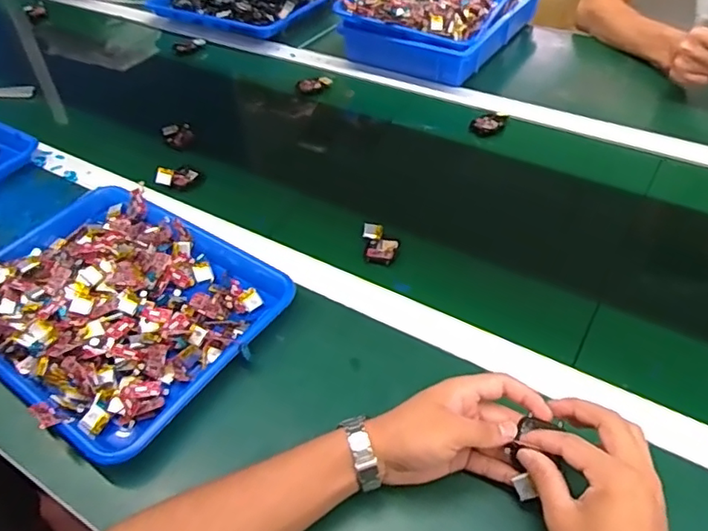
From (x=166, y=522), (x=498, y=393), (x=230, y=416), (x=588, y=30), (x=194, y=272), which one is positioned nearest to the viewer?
(x=166, y=522)

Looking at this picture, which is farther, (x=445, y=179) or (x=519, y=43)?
(x=445, y=179)

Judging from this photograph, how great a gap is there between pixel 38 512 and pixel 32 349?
1.315ft

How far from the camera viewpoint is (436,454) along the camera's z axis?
41.7 cm

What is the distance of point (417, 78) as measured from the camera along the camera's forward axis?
2.979ft

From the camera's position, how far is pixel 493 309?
60.1 centimetres

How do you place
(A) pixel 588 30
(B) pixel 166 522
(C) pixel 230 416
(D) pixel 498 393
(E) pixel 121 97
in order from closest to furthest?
(B) pixel 166 522 < (D) pixel 498 393 < (C) pixel 230 416 < (A) pixel 588 30 < (E) pixel 121 97

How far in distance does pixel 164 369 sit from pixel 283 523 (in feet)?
0.658

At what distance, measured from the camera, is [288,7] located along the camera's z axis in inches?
41.17

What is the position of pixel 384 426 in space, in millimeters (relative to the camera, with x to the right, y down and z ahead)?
(23, 123, 435)

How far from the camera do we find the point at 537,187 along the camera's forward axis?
4.100 ft

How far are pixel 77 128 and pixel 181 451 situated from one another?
49.42 inches

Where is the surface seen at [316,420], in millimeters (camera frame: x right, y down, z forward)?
(-35, 146, 536)

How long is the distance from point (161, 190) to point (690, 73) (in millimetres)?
741

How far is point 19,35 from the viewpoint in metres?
1.323

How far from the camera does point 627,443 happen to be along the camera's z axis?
15.44 inches

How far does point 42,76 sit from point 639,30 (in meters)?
1.329

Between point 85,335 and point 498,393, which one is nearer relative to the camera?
point 498,393

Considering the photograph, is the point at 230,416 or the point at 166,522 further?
the point at 230,416

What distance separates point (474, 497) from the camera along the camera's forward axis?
450mm

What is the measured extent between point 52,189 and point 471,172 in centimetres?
85.4

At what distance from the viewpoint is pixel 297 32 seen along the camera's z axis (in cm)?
104.6

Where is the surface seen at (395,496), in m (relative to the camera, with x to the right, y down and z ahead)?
(0.033, 0.184, 0.456)
